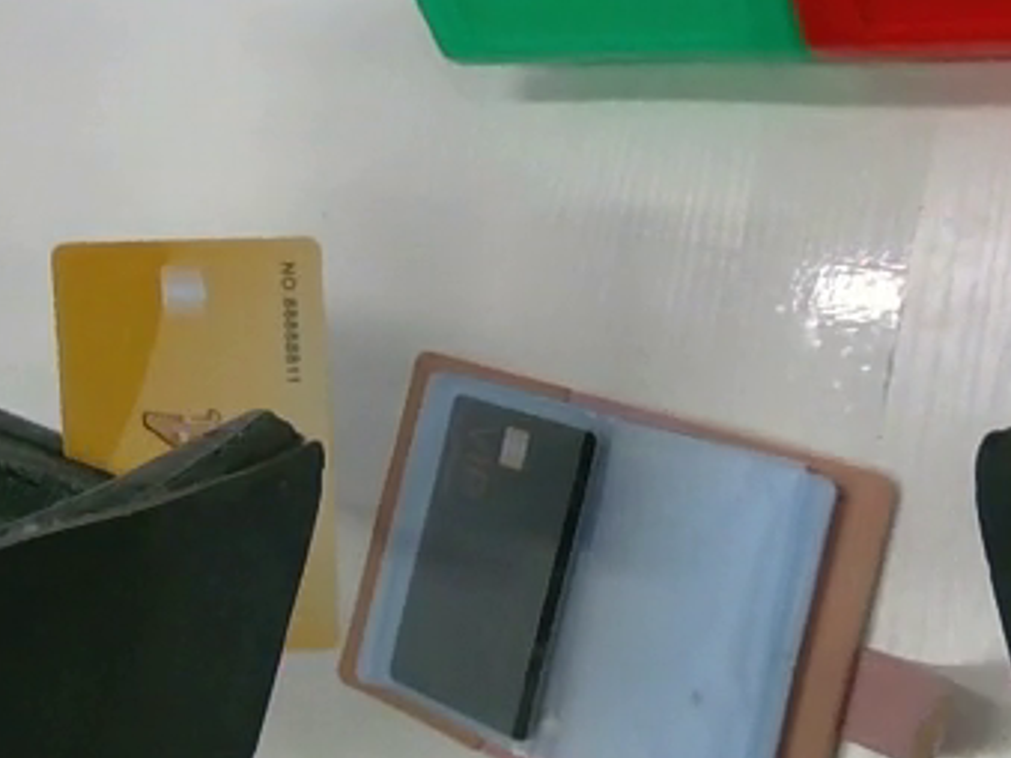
If you stood behind the lens, would the black credit card at (511, 475) be on your right compared to the gold-tan card at (195, 335)?
A: no
B: yes

B

Suppose the black credit card at (511, 475) leans over sideways onto the gold-tan card at (195, 335). Which side of the black credit card at (511, 475) should be propped, left or right, camera's view?
A: left
B: right

A

